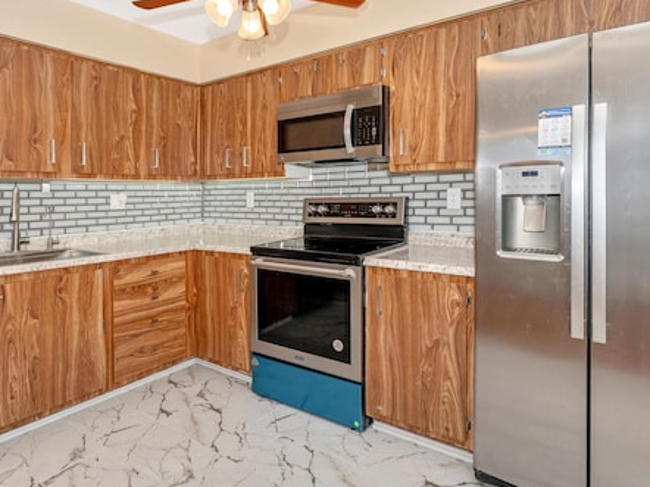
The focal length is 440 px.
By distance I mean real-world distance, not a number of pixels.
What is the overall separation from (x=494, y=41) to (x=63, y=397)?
298cm

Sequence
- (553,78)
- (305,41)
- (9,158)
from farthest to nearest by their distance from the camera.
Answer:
(305,41)
(9,158)
(553,78)

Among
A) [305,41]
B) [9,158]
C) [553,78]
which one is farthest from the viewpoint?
[305,41]

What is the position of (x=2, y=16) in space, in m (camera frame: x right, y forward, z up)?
(-1.79, 2.14, 1.25)

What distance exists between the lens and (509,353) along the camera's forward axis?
1.93m

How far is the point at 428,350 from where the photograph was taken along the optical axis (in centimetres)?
224

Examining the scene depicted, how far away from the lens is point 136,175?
297 centimetres

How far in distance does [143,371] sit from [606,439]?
2458 mm

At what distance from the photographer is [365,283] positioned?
2355mm

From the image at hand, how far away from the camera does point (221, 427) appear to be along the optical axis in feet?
7.99

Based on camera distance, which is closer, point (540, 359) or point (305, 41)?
point (540, 359)

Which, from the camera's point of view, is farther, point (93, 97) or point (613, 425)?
point (93, 97)

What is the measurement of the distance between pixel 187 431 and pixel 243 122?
2.04 metres

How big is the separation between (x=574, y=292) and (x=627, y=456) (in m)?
0.58

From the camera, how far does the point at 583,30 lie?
78.1 inches

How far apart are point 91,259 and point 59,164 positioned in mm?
644

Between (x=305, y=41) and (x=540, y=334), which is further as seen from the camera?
(x=305, y=41)

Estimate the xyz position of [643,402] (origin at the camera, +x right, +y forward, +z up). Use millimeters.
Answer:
(1075, 1686, -530)

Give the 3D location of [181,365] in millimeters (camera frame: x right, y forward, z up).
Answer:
(-1047, 3165, -870)

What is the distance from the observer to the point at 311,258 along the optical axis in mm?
2477

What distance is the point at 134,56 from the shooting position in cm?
285

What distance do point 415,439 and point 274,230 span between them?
174 centimetres

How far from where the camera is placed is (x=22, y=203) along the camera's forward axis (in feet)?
8.62
